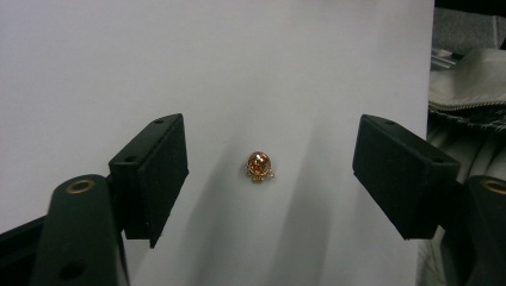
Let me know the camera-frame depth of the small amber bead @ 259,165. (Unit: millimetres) approximately 124 mm
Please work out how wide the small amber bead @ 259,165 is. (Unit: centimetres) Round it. approximately 1 cm
